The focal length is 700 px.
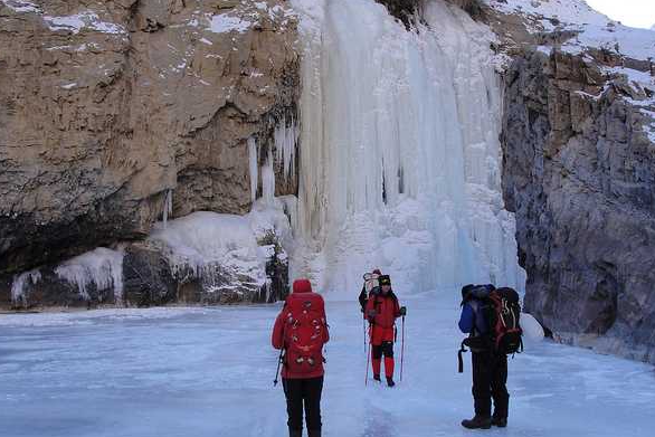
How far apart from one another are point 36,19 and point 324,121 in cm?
899

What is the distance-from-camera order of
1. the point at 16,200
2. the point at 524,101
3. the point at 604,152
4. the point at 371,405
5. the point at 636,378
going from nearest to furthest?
1. the point at 371,405
2. the point at 636,378
3. the point at 604,152
4. the point at 524,101
5. the point at 16,200

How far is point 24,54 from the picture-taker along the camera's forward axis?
56.7 ft

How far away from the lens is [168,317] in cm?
1554

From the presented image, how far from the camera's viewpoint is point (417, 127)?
23.9 meters

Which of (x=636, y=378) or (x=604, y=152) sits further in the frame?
(x=604, y=152)

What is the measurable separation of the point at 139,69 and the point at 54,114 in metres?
2.70

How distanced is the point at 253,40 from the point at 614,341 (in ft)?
46.8

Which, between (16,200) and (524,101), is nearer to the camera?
(524,101)

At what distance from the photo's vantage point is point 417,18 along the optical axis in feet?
87.9

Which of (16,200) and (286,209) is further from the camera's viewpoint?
(286,209)

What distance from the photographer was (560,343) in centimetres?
1160

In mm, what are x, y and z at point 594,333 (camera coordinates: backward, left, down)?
(-10981, -4177, 1804)

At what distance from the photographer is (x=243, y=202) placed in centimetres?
2096

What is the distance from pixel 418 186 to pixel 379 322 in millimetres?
15680

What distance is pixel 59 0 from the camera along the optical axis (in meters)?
17.9

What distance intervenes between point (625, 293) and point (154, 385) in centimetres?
654

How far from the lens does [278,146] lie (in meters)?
21.7

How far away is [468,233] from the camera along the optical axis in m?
24.2

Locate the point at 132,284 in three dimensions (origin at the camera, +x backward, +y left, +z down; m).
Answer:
(-18.35, 5.10, 1.73)

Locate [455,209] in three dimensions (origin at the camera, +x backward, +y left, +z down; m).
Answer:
(-24.10, -4.40, -0.31)

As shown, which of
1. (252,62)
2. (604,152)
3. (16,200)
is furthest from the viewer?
(252,62)

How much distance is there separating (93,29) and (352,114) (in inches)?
335
